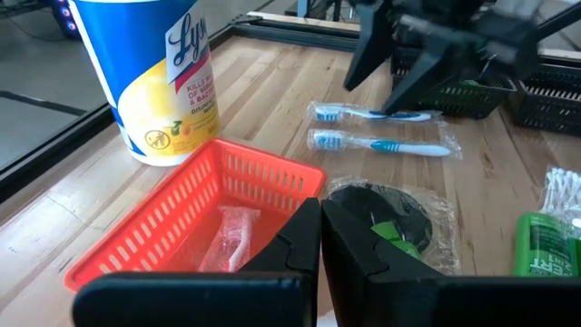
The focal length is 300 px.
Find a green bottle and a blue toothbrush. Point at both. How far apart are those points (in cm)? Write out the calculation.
Green bottle: pixel (546, 258), depth ≈ 22.2 cm
Blue toothbrush: pixel (329, 140), depth ≈ 35.1 cm
Gap across the image ≈ 18.0 cm
Depth gap = 35.1 - 22.2 = 12.9 cm
Total distance = sqrt(gap across the image^2 + depth gap^2) = sqrt(18.0^2 + 12.9^2) = 22.1 cm
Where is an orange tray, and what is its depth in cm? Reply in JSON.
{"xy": [231, 175], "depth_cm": 27.6}
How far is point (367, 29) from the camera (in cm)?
27.7
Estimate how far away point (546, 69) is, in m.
0.447
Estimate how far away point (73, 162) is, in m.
0.319
